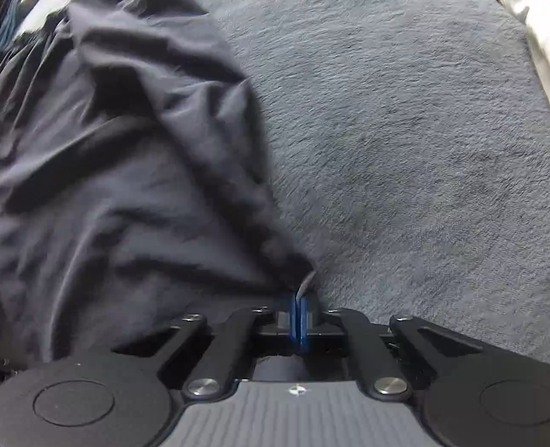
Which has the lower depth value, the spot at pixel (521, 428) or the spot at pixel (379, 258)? The spot at pixel (521, 428)
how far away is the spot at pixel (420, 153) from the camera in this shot 16.4 cm
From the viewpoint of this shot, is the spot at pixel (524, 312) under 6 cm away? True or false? False
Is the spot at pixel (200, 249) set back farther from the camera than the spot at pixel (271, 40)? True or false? False
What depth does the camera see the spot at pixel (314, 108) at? 18.5 cm
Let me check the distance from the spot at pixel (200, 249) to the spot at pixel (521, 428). 16.3 cm
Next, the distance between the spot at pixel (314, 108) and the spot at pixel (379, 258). 9.7 cm
